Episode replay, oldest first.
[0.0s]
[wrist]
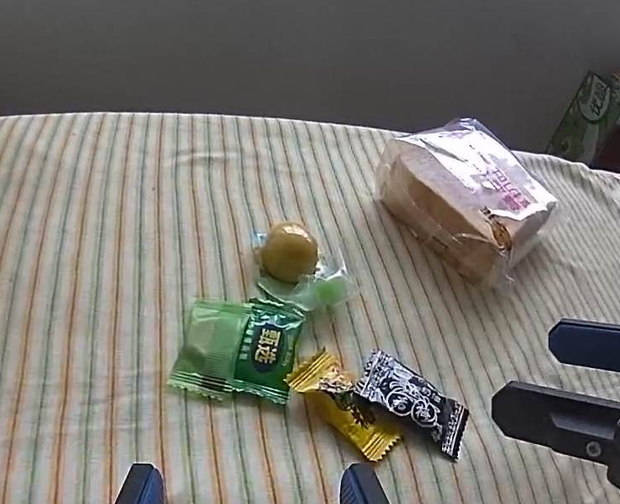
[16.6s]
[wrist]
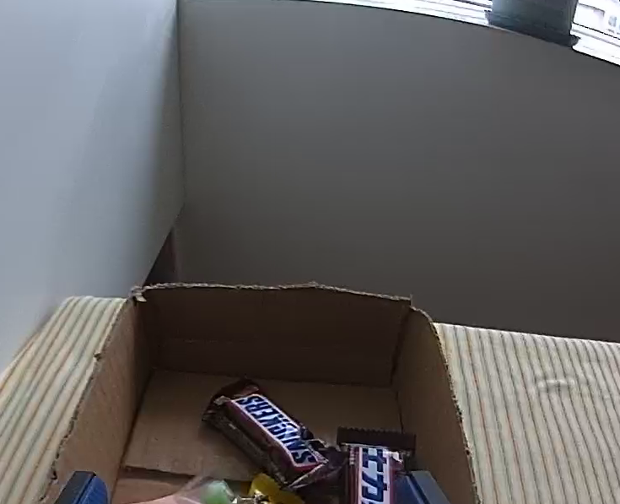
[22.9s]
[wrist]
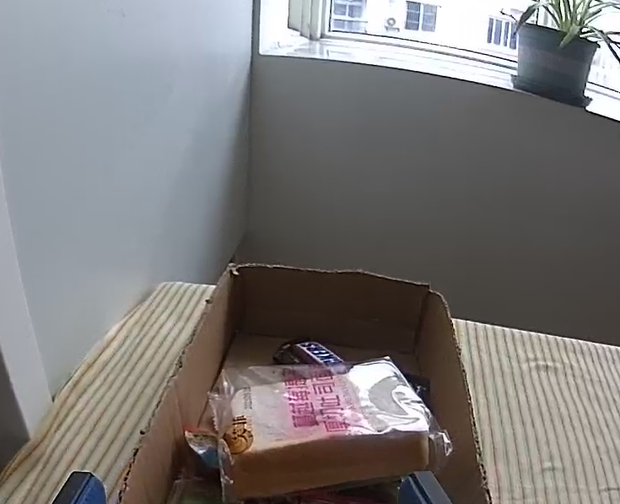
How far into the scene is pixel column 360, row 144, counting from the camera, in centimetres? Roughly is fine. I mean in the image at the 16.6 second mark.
73
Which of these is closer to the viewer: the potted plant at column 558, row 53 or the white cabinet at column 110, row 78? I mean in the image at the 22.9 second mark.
white cabinet
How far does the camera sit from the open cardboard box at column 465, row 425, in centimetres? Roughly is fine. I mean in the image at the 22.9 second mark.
27
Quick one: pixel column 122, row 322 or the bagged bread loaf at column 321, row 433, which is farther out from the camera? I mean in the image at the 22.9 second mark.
pixel column 122, row 322
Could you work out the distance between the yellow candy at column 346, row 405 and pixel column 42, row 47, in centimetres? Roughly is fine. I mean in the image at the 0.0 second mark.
68
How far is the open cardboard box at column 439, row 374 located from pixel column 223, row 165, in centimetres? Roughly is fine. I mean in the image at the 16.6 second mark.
57
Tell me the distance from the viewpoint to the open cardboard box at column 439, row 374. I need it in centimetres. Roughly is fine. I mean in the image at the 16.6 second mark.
25
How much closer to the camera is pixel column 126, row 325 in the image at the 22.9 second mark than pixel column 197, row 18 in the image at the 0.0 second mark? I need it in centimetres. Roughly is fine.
25
